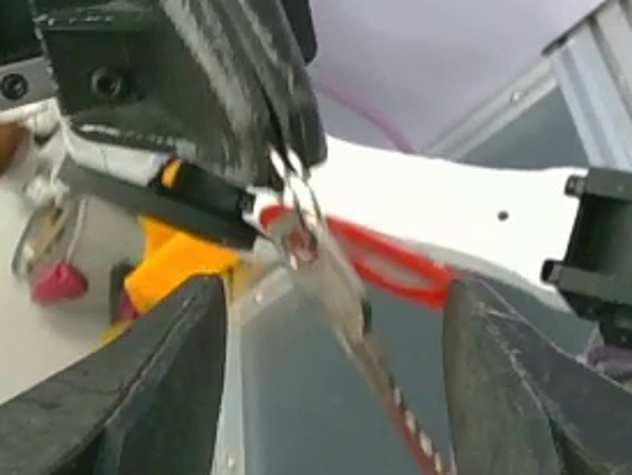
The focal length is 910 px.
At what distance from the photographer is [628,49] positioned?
0.67m

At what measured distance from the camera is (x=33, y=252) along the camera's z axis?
8.974ft

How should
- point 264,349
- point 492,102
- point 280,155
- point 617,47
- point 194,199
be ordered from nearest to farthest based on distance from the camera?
point 280,155 < point 194,199 < point 617,47 < point 492,102 < point 264,349

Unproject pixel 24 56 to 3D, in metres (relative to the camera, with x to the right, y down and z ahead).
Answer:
(-0.064, -0.040, 0.201)

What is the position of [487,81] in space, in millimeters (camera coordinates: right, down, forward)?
(145, -131, 754)

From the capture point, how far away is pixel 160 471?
3.99 inches

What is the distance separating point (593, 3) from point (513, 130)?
11.8 cm

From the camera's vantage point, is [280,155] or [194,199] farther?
[194,199]

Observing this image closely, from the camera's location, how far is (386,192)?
1.641ft

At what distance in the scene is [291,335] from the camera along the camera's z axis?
2.832 feet

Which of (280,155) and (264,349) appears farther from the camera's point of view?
(264,349)

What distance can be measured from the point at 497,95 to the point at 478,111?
0.071 feet

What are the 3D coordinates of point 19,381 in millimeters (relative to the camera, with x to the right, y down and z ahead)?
(-811, 392, 2544)

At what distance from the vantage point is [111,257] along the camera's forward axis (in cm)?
271.0

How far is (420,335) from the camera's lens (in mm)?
725

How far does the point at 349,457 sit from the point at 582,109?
0.33m

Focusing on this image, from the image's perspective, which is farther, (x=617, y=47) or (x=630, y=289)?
(x=617, y=47)

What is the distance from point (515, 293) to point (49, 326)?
7.435 feet

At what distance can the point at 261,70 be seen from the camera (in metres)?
0.14

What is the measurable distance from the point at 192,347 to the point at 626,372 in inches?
18.80

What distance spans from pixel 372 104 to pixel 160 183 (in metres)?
0.27

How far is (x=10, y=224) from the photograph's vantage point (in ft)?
9.21

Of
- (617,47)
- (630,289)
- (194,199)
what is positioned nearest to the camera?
(630,289)
